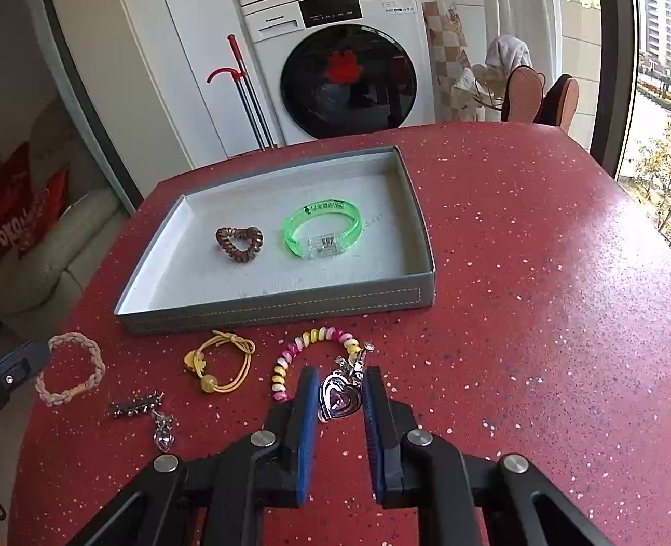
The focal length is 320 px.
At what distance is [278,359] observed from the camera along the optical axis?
0.221 metres

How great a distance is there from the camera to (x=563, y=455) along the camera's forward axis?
13.3cm

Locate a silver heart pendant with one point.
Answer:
[341,396]

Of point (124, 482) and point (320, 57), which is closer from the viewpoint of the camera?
point (124, 482)

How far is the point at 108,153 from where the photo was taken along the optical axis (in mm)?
890

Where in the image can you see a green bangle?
[323,228]

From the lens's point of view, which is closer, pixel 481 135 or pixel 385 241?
pixel 385 241

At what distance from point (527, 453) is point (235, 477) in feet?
0.566

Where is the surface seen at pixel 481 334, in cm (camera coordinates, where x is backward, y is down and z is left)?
(-20.8, 4.2, -10.5)

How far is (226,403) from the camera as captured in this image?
212mm

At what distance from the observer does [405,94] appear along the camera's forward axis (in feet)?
3.454

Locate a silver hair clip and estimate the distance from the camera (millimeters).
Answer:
[136, 407], 216 millimeters

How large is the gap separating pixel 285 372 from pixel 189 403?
86mm

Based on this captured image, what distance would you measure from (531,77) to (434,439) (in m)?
0.879

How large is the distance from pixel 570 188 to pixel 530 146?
115mm

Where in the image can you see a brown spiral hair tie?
(239, 244)

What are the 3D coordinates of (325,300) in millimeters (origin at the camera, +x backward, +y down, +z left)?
(-229, 20, 8)

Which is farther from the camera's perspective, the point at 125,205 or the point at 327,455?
the point at 125,205

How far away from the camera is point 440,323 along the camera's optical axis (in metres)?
0.222

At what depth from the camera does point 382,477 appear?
63mm

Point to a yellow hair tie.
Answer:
(222,363)

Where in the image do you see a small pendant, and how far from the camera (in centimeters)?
(163, 434), 19.5 centimeters

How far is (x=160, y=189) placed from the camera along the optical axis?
54.4cm
